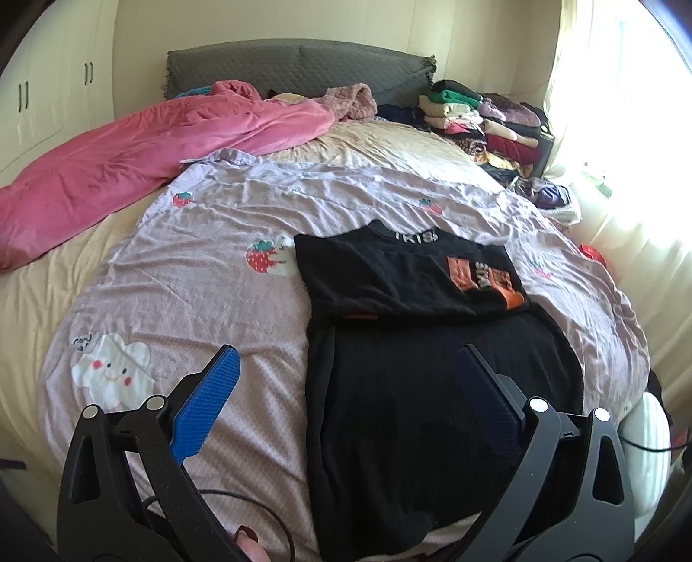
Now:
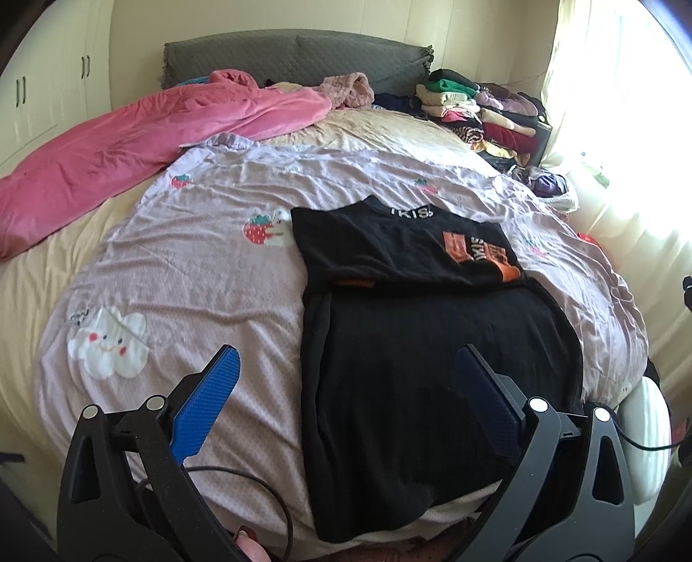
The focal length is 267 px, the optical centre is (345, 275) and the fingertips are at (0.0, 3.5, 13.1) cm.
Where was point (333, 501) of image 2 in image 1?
[336, 529]
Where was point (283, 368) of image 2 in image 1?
[289, 405]
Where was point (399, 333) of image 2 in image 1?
[402, 368]
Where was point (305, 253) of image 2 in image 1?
[309, 283]
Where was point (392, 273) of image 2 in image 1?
[395, 306]
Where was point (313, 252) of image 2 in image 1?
[317, 283]
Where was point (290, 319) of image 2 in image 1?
[294, 355]
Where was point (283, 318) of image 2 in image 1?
[287, 354]
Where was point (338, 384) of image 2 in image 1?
[343, 421]
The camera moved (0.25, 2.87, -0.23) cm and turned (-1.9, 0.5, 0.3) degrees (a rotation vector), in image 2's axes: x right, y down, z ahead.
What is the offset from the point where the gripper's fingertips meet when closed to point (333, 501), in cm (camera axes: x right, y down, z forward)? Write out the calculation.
Match in image 1: (336, 529)
Lens distortion: too large to triangulate
Depth by eye ≈ 16.1 cm
Right of the camera ≈ -1.0 cm
Down from the camera ≈ 18.7 cm
From the fingertips = (right, down, depth) - fingertips = (-1.0, 18.7, 16.1) - (0.0, 3.5, 13.1) = (-1.0, 15.2, 3.0) cm
Between the fingers? no
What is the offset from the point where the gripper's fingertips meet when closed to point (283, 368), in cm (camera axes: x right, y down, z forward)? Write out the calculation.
Match in image 1: (289, 405)
Lens distortion: too large to triangulate
Depth by eye ≈ 22.9 cm
Right of the camera ≈ -5.6 cm
Down from the camera ≈ 8.5 cm
From the fingertips = (right, down, depth) - fingertips = (-5.6, 8.5, 22.9) - (0.0, 3.5, 13.1) = (-5.6, 5.0, 9.8) cm
Between the fingers? no
